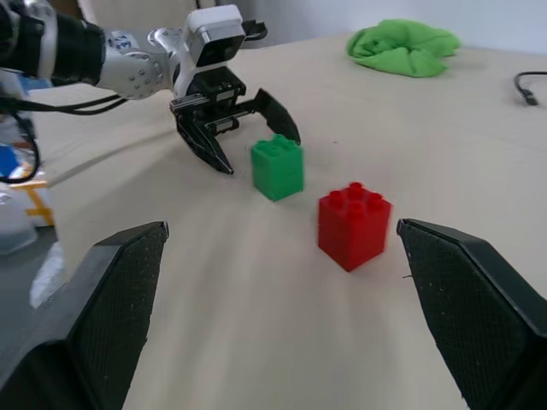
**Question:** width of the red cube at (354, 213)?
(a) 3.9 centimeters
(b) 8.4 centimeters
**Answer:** a

